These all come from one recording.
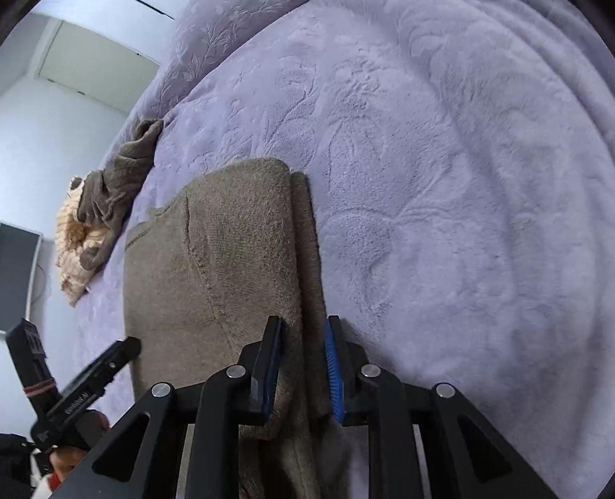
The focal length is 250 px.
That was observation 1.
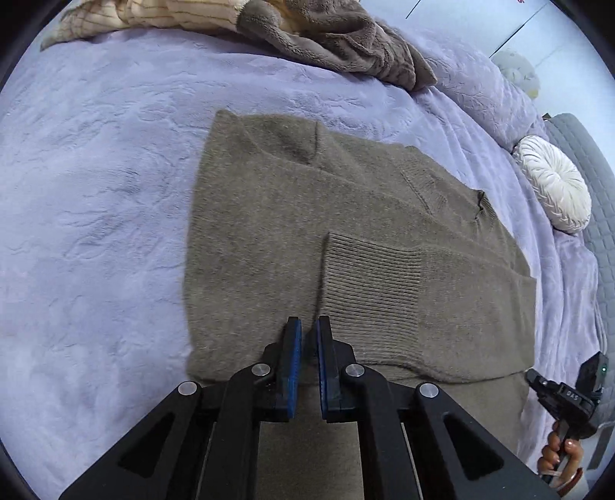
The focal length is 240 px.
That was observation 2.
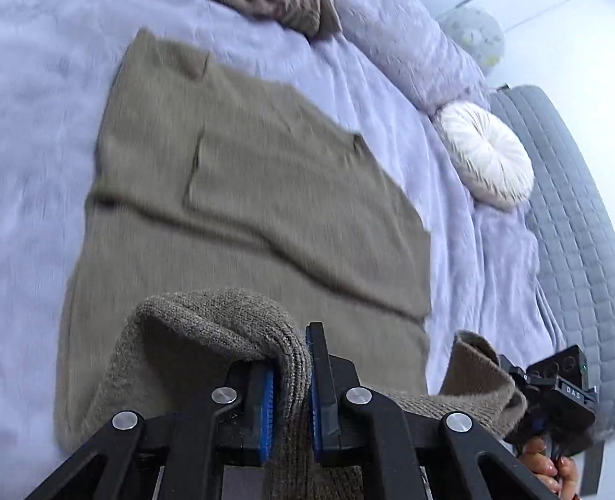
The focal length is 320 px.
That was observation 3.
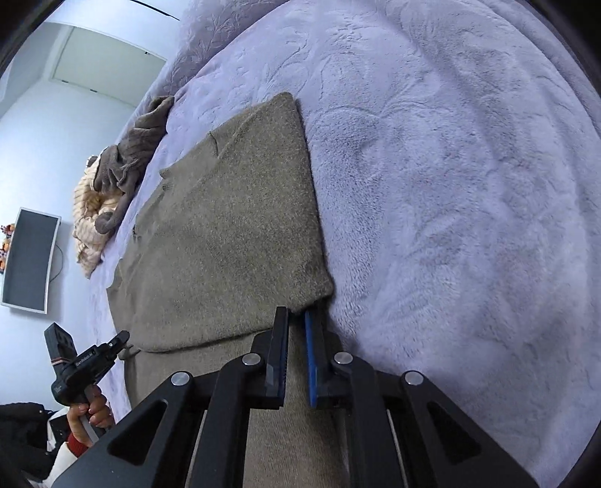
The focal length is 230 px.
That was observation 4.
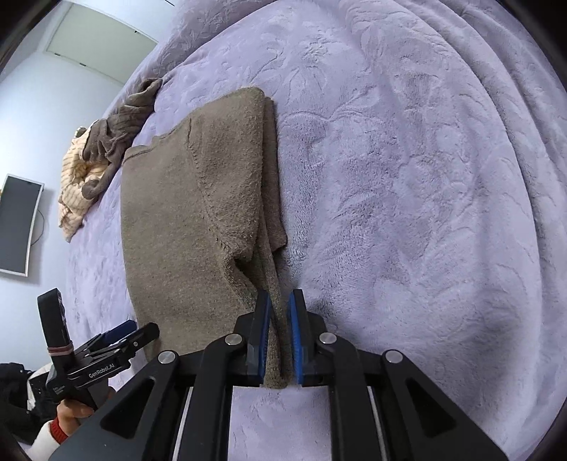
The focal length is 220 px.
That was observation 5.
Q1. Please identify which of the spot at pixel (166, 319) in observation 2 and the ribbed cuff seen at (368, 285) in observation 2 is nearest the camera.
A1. spot at pixel (166, 319) in observation 2

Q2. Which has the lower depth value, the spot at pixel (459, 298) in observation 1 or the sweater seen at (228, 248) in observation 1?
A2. spot at pixel (459, 298) in observation 1

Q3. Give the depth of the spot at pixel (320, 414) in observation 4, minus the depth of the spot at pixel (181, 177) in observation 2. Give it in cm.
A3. -2.7

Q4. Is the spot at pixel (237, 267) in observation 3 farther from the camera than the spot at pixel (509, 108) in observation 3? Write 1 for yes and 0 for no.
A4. 0

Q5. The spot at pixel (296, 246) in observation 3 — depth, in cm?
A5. 27.4

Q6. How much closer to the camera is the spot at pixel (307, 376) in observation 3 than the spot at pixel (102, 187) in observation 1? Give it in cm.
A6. 29.6

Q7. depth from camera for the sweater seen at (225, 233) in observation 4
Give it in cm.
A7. 15.4

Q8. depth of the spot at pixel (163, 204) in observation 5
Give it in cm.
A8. 19.4

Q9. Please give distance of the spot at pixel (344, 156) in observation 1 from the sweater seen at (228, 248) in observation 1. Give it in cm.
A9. 8.7

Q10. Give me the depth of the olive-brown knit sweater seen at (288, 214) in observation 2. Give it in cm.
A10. 13.7

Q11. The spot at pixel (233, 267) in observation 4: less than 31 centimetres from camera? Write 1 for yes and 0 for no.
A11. 1

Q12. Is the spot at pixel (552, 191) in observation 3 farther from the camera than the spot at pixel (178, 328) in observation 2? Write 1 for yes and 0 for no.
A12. 1

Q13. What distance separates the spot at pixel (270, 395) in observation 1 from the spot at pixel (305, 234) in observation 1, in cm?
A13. 8.8

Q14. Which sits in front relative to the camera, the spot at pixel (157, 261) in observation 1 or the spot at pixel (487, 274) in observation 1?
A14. spot at pixel (487, 274) in observation 1

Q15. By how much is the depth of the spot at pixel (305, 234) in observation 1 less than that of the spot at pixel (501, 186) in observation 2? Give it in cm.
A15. 19.7

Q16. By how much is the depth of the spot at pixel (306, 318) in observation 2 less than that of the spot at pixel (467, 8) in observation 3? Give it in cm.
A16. 129.0

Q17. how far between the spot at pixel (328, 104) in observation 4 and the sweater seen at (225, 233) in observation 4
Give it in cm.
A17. 11.1

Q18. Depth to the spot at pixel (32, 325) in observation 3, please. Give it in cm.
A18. 12.3

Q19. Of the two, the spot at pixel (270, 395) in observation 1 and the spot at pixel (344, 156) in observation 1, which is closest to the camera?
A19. spot at pixel (270, 395) in observation 1

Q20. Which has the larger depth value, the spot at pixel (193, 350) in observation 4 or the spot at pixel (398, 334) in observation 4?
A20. spot at pixel (193, 350) in observation 4

